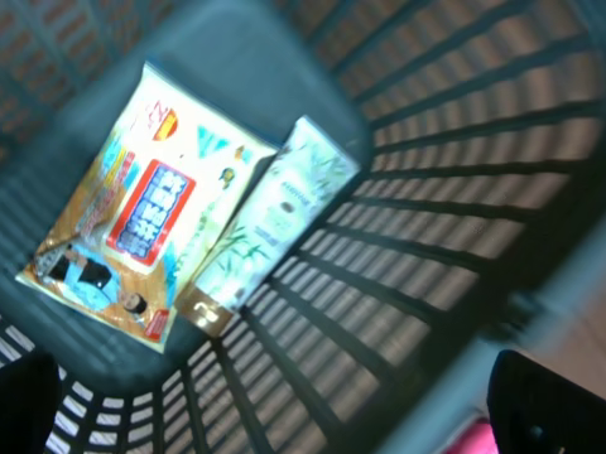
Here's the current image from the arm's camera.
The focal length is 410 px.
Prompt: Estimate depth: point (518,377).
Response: Approximately 83 mm

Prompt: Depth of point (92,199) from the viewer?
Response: Approximately 332 mm

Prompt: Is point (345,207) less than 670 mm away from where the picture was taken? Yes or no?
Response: Yes

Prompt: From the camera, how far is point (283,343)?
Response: Approximately 284 mm

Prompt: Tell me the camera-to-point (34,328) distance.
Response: Approximately 332 mm

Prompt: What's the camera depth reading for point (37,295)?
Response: Approximately 339 mm

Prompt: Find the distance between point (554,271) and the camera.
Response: Approximately 184 mm

